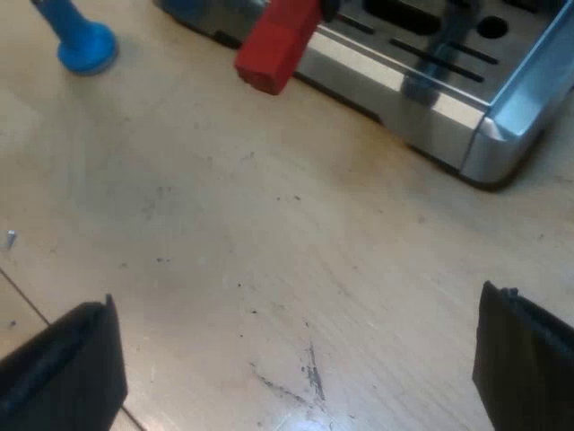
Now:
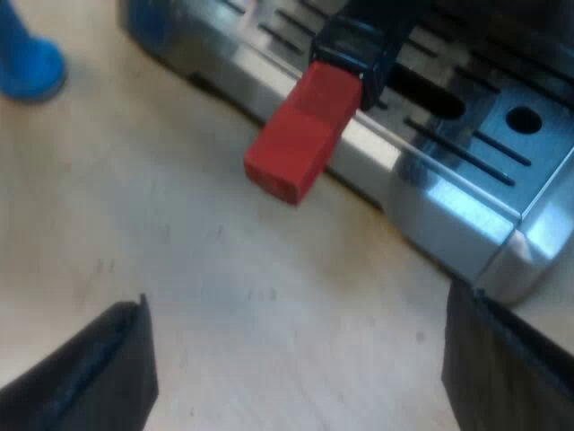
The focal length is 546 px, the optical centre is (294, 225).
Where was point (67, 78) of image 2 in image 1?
[119, 51]
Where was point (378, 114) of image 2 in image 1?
[365, 39]
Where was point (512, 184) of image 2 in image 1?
[482, 80]
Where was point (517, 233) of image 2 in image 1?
[486, 119]
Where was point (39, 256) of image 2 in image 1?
[114, 192]
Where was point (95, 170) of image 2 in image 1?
[149, 121]
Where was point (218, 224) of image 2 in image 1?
[250, 152]
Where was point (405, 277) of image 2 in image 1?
[406, 176]
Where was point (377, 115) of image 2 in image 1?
[364, 40]
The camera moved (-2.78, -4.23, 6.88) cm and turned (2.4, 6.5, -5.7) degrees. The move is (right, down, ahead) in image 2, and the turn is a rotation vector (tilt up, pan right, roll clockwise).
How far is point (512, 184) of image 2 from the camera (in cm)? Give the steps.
Same point in image 1: (482, 80)
Lens distortion: small
With the camera's turn undone = (482, 80) rotated by (-2.4, -6.5, 5.7) degrees = (425, 124)
Shift in x = 425 - 512 = -87 px
Pixels from centre = 425 - 294 = 131 px
Depth = (focal length * move right - pixels from centre * move ahead) / shift = (546 * (-2.78) - 131 * 6.88) / (-87) = (-1517.88 - 901.28) / (-87) = -2419.16 / (-87) = 27.8 cm
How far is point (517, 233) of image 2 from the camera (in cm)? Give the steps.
Same point in image 1: (486, 119)
Lens distortion: small
With the camera's turn undone = (486, 119) rotated by (-2.4, -6.5, 5.7) degrees = (426, 161)
Shift in x = 426 - 517 = -91 px
Pixels from centre = 426 - 294 = 132 px
Depth = (focal length * move right - pixels from centre * move ahead) / shift = (546 * (-2.78) - 132 * 6.88) / (-91) = (-1517.88 - 908.16) / (-91) = -2426.04 / (-91) = 26.7 cm
